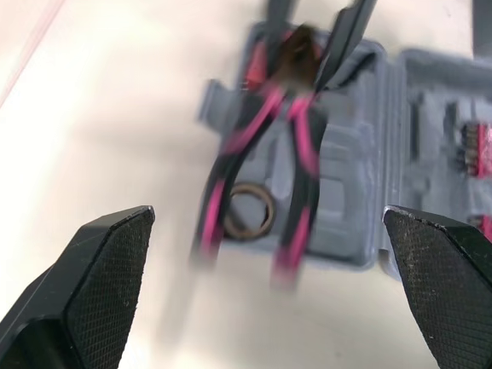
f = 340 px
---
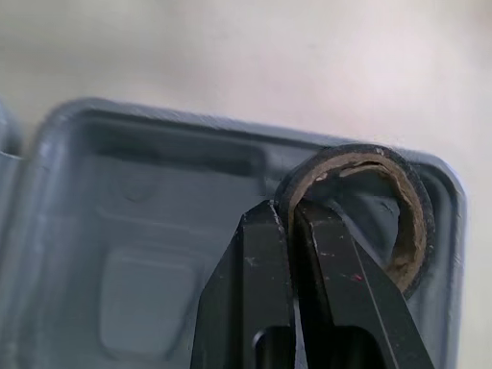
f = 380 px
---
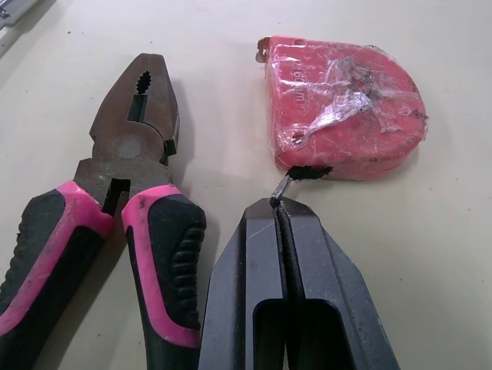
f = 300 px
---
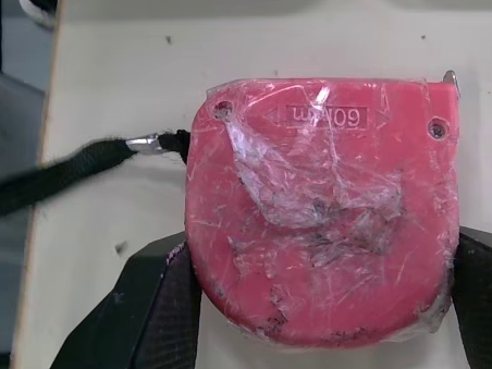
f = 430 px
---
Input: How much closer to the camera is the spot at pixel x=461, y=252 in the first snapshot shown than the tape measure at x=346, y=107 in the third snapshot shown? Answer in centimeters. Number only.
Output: 3.4
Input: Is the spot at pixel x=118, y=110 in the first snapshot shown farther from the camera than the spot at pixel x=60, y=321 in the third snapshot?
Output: yep
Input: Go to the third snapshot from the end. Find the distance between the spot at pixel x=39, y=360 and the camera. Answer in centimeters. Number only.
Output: 10.5
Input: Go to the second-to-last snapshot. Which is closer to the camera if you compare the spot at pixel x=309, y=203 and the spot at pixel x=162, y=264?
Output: spot at pixel x=162, y=264
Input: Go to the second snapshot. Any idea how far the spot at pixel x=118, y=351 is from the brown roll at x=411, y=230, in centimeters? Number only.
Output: 8.8
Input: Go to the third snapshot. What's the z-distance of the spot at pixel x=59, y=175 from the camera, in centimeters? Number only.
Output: 9.5
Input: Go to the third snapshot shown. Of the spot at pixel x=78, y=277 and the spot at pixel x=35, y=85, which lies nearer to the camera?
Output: spot at pixel x=78, y=277
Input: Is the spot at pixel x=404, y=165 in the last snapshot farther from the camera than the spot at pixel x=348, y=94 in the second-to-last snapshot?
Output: nope
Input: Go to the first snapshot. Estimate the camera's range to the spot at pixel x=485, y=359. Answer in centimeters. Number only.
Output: 6.1
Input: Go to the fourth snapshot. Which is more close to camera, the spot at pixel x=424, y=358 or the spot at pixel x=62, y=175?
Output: spot at pixel x=424, y=358
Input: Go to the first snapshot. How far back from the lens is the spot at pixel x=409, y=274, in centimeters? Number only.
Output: 8.9
